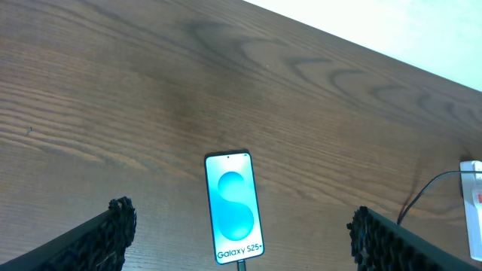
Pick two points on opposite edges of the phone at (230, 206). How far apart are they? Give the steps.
Physical span ≈ 7.4 cm
Opposite edges: (209, 209), (257, 203)
Apparent span = sqrt((257 - 209)^2 + (209 - 203)^2) = 48 px
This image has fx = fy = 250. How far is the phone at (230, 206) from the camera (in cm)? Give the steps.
Distance = focal length * physical span / apparent span = 250 * 7.4 / 48 = 38.5 cm
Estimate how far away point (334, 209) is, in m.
0.429
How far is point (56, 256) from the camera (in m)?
0.062
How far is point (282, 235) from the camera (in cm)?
39.0
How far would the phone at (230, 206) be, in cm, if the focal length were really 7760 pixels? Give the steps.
Distance = focal length * physical span / apparent span = 7760 * 7.4 / 48 = 1196.3 cm
